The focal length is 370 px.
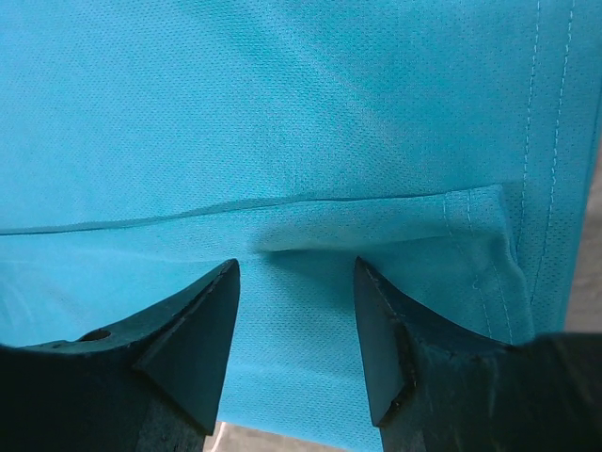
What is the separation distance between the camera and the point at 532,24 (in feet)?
0.35

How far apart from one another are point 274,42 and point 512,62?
0.08m

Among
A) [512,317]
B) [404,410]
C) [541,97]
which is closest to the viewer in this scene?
[404,410]

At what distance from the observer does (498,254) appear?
127mm

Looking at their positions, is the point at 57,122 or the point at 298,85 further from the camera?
the point at 57,122

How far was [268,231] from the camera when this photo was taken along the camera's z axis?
15.0cm

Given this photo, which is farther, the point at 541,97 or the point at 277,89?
the point at 277,89

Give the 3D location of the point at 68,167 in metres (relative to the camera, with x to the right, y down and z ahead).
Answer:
(-0.120, -0.028, 0.183)

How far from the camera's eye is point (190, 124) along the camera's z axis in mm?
153

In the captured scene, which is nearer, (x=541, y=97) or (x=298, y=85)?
(x=541, y=97)

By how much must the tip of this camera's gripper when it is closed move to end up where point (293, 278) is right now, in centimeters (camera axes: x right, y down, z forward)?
(-0.1, 0.5, 0.8)

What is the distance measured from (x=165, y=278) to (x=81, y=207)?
0.06 metres

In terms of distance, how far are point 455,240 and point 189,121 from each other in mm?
114

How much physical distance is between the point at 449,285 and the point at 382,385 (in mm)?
59

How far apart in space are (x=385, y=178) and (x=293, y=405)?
11.6 centimetres

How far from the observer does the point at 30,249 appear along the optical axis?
213mm

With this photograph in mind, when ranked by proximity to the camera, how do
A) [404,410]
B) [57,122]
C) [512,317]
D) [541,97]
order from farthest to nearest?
[57,122], [512,317], [541,97], [404,410]

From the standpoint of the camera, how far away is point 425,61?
11.8 centimetres

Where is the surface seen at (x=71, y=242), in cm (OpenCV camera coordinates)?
(-12.8, 1.0, 19.8)

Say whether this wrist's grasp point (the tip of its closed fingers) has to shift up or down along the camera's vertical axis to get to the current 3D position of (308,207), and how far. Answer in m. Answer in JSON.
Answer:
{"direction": "up", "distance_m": 0.025}

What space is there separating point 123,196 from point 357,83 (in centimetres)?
12.2

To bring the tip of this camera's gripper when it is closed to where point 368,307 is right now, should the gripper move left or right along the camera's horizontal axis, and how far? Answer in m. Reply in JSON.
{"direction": "right", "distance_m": 0.023}

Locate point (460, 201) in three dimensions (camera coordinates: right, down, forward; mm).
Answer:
(51, -7, 123)

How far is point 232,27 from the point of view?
13.5cm

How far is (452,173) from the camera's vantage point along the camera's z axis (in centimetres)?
12.5

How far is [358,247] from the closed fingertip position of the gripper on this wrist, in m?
0.03

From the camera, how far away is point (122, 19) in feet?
0.49
